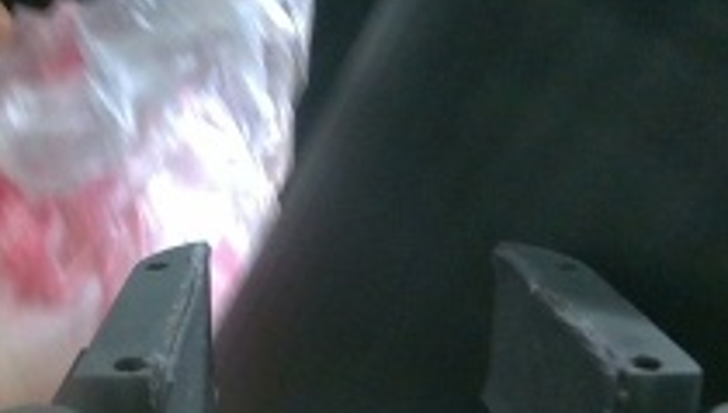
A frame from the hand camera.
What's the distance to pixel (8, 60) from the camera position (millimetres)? 234 mm
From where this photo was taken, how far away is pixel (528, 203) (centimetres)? 15.1 cm
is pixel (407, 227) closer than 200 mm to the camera yes
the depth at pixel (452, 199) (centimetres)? 15.9 cm
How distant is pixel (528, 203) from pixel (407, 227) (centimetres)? 2.6 cm
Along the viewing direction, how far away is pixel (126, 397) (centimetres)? 6.7 cm
